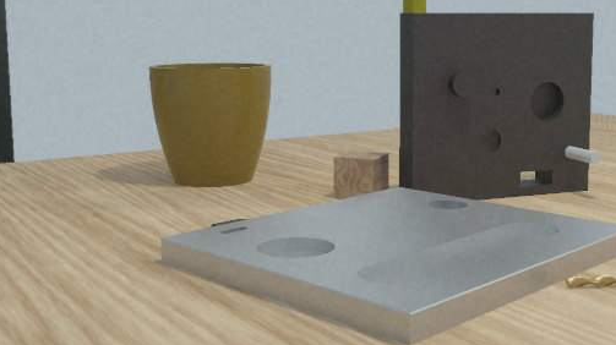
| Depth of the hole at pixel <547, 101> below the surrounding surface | 0.9 cm |
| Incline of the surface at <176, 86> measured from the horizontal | 87 deg |
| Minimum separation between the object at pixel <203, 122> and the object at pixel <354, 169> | 7.5 cm |
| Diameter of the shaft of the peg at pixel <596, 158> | 0.8 cm |
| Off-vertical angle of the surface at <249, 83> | 2 deg |
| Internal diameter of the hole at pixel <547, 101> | 2.7 cm |
